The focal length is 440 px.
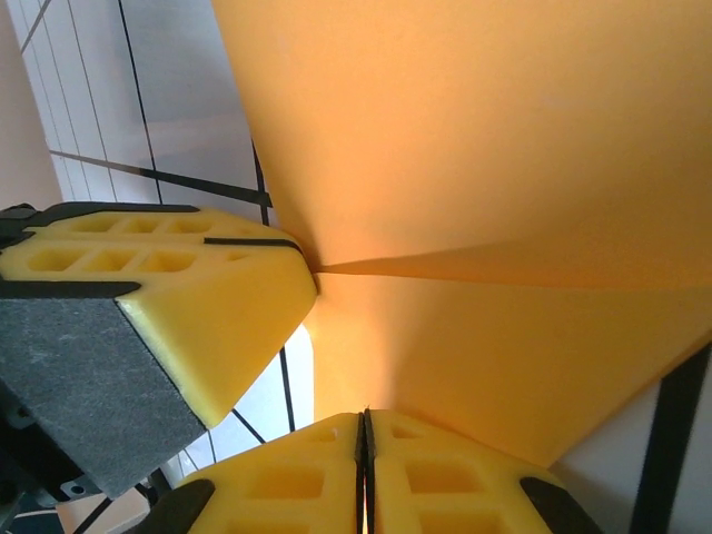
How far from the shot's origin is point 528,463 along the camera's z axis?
6.8 centimetres

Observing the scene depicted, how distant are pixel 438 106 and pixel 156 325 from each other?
0.204ft

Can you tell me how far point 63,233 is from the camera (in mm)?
105

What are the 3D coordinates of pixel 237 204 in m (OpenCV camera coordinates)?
(-0.036, -0.021, 0.135)

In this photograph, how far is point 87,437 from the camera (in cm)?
9.1

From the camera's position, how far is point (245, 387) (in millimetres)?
96

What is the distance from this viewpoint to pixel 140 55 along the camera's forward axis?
0.169 metres

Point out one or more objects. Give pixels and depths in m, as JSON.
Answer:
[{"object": "paper", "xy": [501, 156], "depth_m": 0.062}]

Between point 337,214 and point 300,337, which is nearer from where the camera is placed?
point 337,214

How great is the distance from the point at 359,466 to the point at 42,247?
0.274 ft

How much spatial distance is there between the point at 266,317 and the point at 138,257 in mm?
30

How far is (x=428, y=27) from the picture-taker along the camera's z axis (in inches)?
2.57

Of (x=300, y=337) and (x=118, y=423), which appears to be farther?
(x=300, y=337)

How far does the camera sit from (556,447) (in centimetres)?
6.6

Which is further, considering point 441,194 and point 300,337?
point 300,337

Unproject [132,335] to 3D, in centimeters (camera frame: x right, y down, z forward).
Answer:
(-4.1, 1.2, 8.1)

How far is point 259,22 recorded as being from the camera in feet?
0.325
